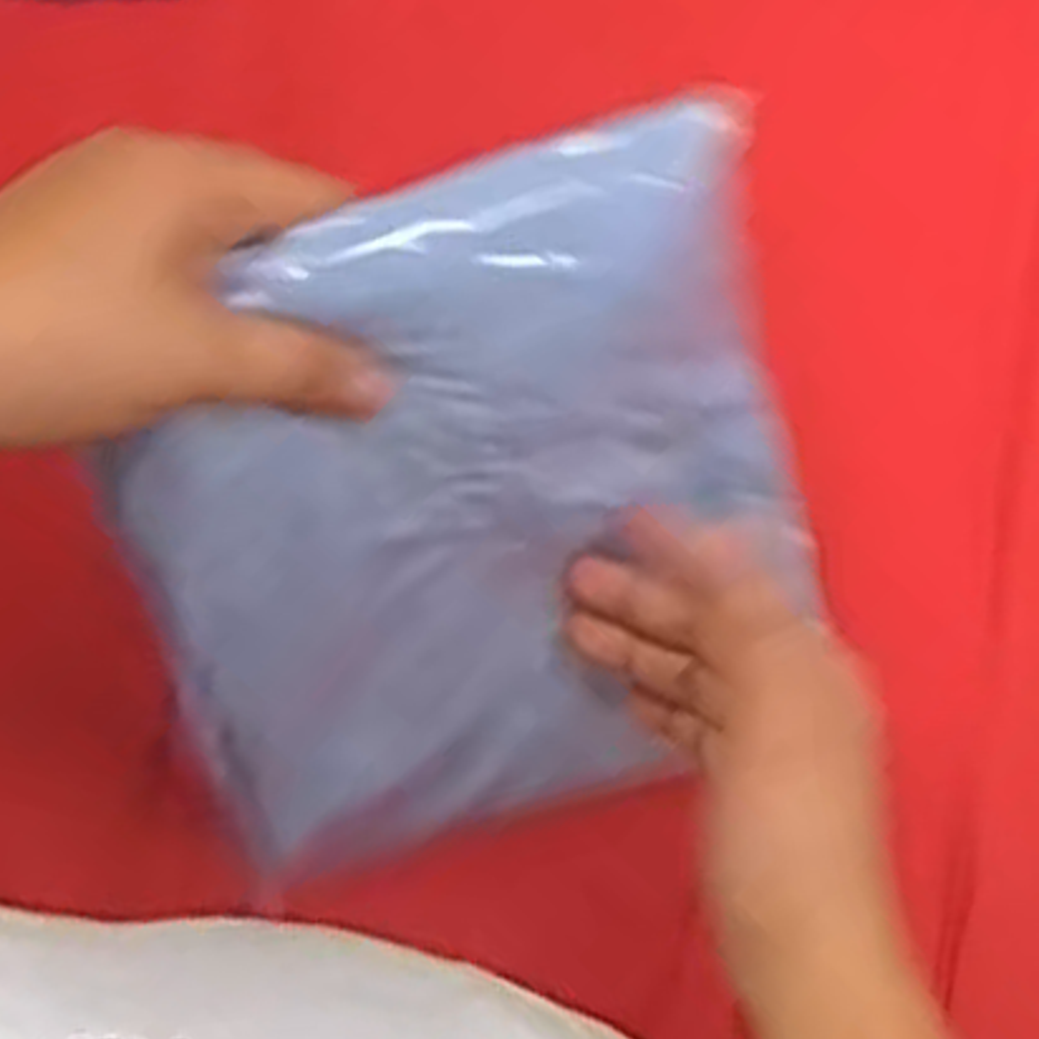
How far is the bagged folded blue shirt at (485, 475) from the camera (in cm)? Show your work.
Opposite edges: (140, 585), (775, 395)
True size ≈ 21.3 cm
Size in the image = √((775 − 140)² + (585 − 395)²) = 663 px
Focal length ≈ 1800 px
Distance from the camera = focal length × true size / size in the image = 1800 × 21.3 / 663 = 57.8 cm
